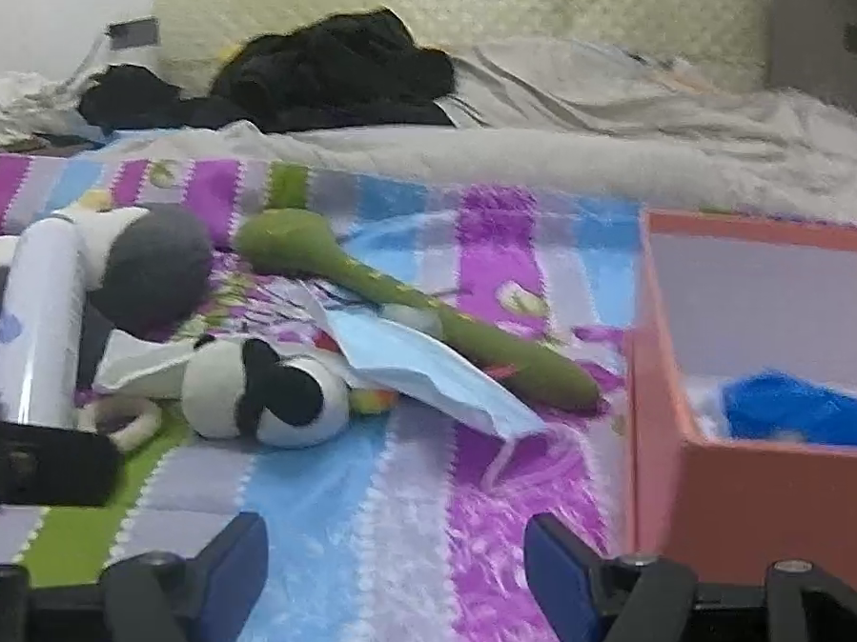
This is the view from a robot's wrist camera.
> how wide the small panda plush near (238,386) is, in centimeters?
~5.9 cm
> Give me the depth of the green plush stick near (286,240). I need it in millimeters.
~681 mm
